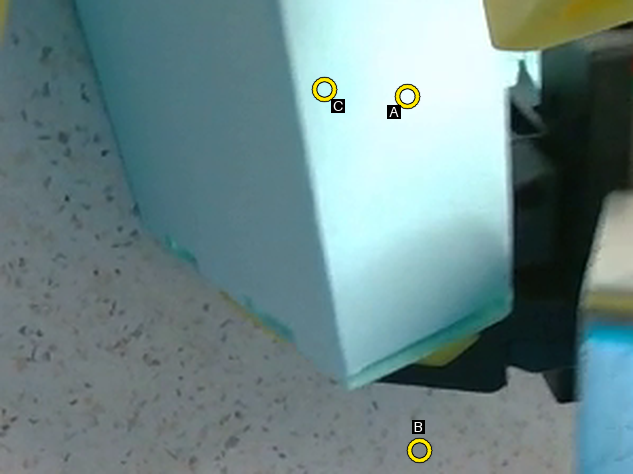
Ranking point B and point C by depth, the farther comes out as point B.
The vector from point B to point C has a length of 0.220 m.
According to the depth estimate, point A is 0.137 m from the camera.
